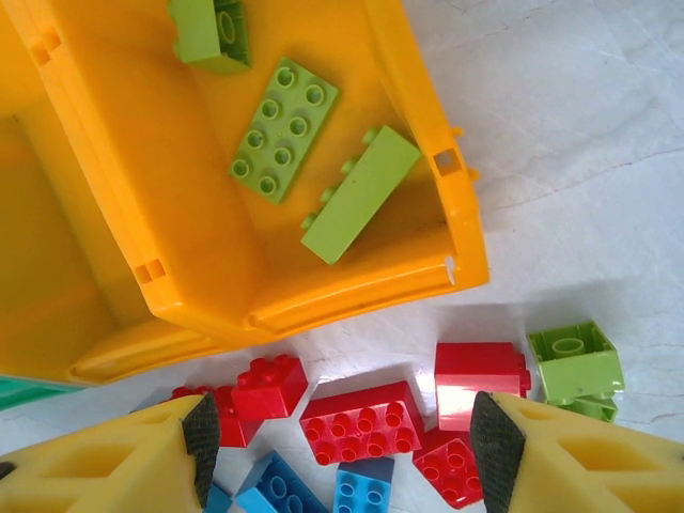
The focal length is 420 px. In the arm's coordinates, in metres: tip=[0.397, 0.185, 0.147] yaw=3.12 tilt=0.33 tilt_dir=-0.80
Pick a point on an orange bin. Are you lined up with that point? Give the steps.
Orange bin: pixel (353, 289)
Going straight down, the gripper lands at: (393, 290)
Offset right in the picture ≈ -0.017 m
Offset up in the picture ≈ 0.001 m
Picture right, in the arm's axes = (cos(yaw), sin(yaw)) = (cos(3.12), sin(3.12)) = (-1.000, 0.022)
Picture up, in the arm's axes = (-sin(yaw), cos(yaw)) = (-0.022, -1.000)
Move = offset right · picture right + offset up · picture up = -0.017 · (-1.000, 0.022) + 0.001 · (-0.022, -1.000) = (0.017, -0.001) m
Target = tip + move = (0.397, 0.185) + (0.017, -0.001) = (0.414, 0.184) m
Distance to move = √(0.017² + (-0.001)²) = 0.017 m
Lined up (within 0.02 m)? 0.017 < 0.02, so yes
